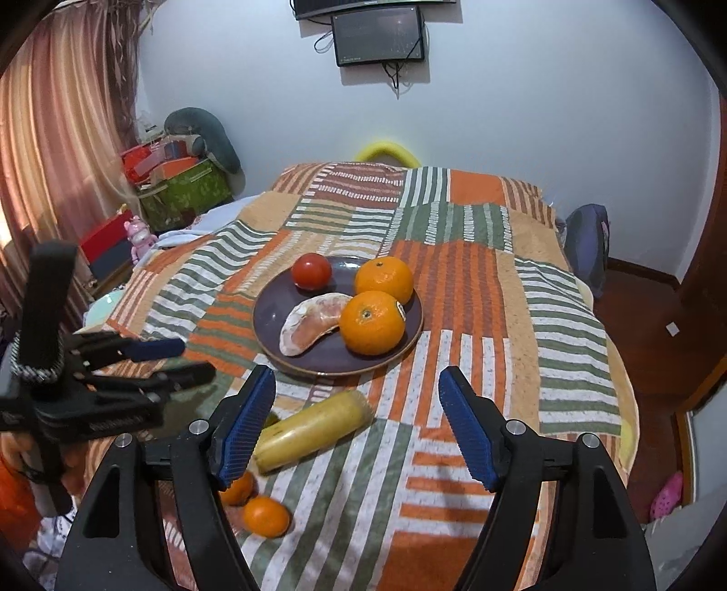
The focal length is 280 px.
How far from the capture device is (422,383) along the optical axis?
257 mm

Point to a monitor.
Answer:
(376, 38)

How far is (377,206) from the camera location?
54.3 cm

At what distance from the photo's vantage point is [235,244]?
0.467m

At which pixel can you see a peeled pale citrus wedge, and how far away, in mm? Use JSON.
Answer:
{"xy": [311, 323], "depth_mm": 295}

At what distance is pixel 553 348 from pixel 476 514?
0.198 m

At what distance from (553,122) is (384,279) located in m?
1.306

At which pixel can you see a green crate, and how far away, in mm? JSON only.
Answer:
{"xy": [181, 191], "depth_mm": 1231}

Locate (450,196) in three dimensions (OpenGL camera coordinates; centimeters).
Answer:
(18.6, 20.5, -50.0)

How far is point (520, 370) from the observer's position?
24.3cm

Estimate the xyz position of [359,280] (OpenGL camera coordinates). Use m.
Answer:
(0.005, 0.024, -0.313)

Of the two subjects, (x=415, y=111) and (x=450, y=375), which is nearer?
(x=450, y=375)

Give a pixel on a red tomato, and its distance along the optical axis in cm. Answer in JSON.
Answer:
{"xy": [311, 271], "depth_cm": 33.6}

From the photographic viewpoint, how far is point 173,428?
0.729ft

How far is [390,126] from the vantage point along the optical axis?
1146 mm

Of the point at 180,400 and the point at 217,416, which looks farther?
the point at 180,400

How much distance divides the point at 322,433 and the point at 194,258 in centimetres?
37.3

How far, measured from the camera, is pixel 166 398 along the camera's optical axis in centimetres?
13.7

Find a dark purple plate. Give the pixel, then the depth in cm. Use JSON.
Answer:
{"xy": [272, 318], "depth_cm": 31.8}

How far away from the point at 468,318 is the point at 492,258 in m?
0.142

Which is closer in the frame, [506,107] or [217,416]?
[217,416]

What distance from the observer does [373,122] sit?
1.155 m
